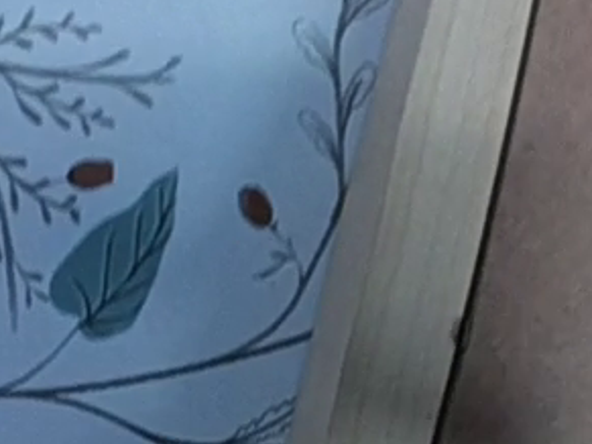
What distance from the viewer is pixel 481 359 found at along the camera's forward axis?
0.116 m

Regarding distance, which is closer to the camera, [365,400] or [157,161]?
[365,400]

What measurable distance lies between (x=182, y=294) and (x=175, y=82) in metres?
0.039

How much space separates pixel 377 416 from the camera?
0.104 meters

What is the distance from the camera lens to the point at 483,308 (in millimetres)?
116

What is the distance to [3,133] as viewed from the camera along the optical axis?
0.394ft

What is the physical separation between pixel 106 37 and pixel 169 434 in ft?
0.243

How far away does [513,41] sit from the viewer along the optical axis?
0.109 m

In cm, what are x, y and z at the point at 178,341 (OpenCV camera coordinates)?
(-2.2, 2.1, 12.5)

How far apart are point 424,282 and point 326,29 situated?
5.5cm

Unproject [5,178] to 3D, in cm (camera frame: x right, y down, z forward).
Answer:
(-5.3, -0.8, 12.0)

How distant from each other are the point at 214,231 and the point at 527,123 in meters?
0.060

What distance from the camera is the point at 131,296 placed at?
12.3 cm

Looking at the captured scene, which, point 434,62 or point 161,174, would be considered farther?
point 161,174

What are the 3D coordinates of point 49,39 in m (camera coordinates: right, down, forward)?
(-0.046, -0.034, 0.122)

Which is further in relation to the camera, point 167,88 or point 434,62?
point 167,88

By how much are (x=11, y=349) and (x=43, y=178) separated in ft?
0.103

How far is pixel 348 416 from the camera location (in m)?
0.103

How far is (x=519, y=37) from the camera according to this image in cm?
10.9

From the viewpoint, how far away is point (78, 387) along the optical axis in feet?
0.397

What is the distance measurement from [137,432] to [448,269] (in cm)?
6.4
